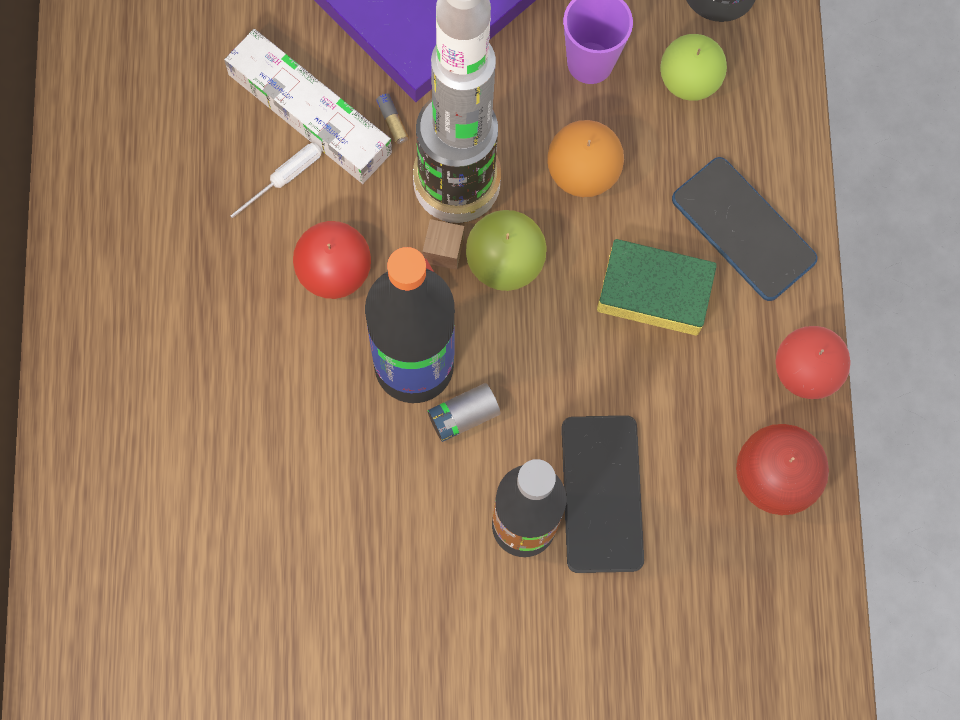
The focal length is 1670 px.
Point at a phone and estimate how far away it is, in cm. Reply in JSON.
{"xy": [602, 494], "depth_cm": 155.4}
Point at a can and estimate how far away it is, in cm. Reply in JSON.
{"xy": [462, 105], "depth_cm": 139.8}
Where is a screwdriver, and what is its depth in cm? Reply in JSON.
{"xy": [289, 170], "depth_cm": 162.4}
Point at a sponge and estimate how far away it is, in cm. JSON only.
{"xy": [657, 287], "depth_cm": 158.0}
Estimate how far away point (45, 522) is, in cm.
154.6
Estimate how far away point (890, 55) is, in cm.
235.8
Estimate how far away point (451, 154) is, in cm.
149.3
